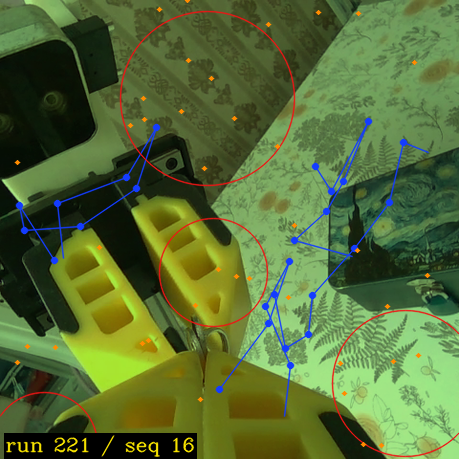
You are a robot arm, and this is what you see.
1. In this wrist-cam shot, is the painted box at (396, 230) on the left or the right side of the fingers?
For the painted box at (396, 230), it's right.
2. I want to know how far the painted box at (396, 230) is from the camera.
Estimated at 36.5 centimetres.
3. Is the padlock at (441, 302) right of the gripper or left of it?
I'm going with right.
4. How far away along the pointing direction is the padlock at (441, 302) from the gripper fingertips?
Around 21.8 centimetres to go.
